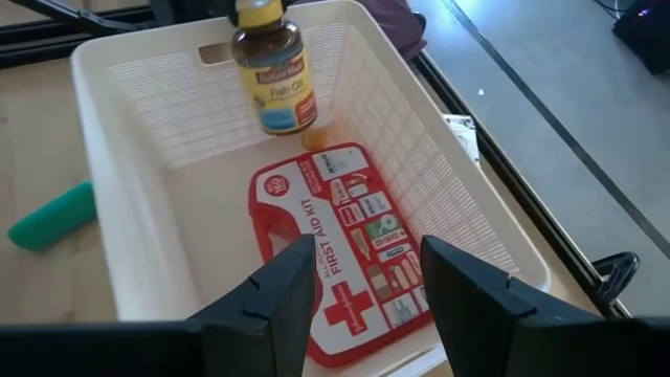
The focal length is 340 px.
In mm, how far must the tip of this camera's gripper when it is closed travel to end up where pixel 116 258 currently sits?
205

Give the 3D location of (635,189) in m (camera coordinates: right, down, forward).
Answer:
(1.494, -0.002, 1.723)

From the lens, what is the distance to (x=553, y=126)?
1.86 m

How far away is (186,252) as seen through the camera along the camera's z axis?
0.42 m

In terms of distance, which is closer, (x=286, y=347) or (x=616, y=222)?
(x=286, y=347)

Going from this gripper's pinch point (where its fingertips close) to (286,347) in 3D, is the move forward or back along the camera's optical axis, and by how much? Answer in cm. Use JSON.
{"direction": "back", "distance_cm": 3.9}

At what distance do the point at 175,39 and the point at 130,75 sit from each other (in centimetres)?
6.1

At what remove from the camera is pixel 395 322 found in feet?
1.13

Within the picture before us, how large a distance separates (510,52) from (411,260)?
2216mm

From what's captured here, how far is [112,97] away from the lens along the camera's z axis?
1.124 feet

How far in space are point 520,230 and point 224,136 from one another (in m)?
0.38

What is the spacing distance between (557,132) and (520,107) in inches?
9.25

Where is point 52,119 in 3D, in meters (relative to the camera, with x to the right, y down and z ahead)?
(-0.439, -0.105, 0.509)

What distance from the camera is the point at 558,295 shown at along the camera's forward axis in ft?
1.56

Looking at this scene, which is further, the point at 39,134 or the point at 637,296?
the point at 637,296

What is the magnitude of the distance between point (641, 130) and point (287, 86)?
2392 millimetres

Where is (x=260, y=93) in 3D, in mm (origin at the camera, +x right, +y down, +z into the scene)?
(-84, -97, 347)

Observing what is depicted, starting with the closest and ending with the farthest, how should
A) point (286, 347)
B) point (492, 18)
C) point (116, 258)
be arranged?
point (286, 347), point (116, 258), point (492, 18)

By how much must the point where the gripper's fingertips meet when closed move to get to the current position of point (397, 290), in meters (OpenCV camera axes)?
(0.047, 0.089, 0.252)

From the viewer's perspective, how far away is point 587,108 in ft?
6.46

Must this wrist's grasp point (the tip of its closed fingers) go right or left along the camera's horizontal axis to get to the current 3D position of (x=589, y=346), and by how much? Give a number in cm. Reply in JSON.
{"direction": "right", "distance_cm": 2.1}

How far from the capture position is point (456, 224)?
0.34 metres

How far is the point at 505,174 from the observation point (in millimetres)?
559

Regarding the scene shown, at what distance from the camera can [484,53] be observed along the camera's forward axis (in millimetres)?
2097

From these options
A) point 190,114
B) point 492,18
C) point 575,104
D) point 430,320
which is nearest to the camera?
point 430,320

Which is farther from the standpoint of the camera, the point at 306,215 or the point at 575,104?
the point at 575,104

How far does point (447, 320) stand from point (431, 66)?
655mm
